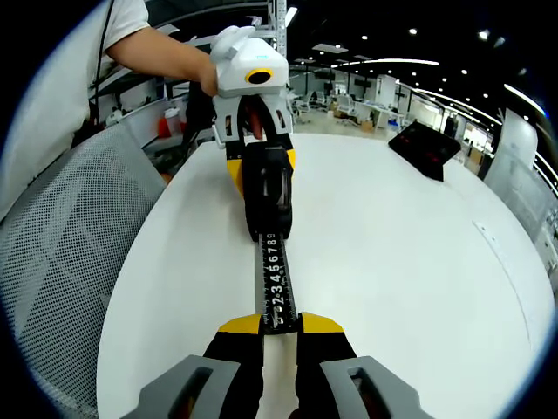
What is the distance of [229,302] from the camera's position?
13.7 centimetres

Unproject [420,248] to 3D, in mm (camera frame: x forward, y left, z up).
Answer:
(172, -166, -32)

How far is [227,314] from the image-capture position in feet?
0.422

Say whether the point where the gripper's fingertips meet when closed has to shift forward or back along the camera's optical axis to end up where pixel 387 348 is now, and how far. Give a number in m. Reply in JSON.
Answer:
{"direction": "back", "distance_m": 0.024}

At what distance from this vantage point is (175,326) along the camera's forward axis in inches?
4.53

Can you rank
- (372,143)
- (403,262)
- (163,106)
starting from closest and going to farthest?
(403,262) → (372,143) → (163,106)

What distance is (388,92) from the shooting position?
360.7 cm

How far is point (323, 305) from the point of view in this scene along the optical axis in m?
0.135

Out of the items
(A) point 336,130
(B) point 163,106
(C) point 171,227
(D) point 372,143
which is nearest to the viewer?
(C) point 171,227

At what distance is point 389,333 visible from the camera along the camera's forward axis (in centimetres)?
11.0

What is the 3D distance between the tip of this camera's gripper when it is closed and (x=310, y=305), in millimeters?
23

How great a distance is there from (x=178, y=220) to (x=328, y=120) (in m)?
4.519

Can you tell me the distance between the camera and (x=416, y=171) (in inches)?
13.69

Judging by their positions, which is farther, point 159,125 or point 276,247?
point 159,125

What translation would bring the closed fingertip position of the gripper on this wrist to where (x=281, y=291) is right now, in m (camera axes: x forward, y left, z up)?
(0.003, 0.004, 0.011)

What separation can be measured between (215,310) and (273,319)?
0.171ft

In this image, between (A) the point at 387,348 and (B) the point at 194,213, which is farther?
(B) the point at 194,213

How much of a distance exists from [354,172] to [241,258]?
0.866ft

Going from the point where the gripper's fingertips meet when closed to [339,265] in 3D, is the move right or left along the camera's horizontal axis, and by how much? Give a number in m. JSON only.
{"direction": "right", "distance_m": 0.051}

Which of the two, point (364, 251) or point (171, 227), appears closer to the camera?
point (364, 251)

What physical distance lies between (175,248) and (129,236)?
4.49 inches

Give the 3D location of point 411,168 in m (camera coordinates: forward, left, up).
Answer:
(0.361, -0.321, 0.132)

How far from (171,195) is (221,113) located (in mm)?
162

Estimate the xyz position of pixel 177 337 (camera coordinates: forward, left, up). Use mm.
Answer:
(109, 83, -92)

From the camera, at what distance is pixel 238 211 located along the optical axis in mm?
232

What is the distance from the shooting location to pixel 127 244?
19.8cm

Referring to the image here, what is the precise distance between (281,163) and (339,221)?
0.099 metres
